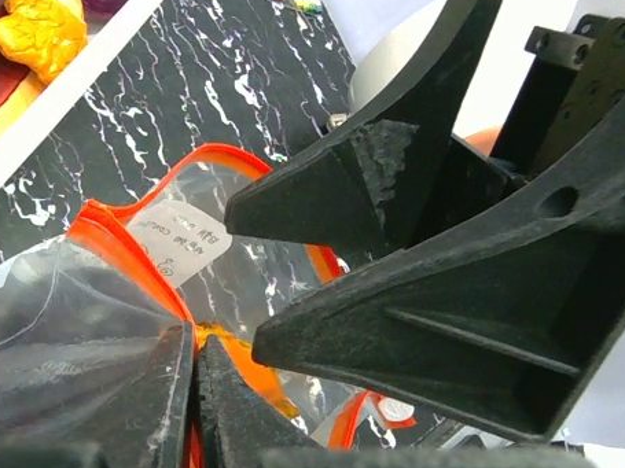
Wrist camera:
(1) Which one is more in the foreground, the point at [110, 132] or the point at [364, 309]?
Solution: The point at [364, 309]
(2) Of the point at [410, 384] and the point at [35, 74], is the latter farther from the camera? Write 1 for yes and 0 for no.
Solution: 1
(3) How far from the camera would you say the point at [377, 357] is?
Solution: 163 millimeters
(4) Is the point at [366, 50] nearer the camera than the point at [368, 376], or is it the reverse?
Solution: The point at [368, 376]
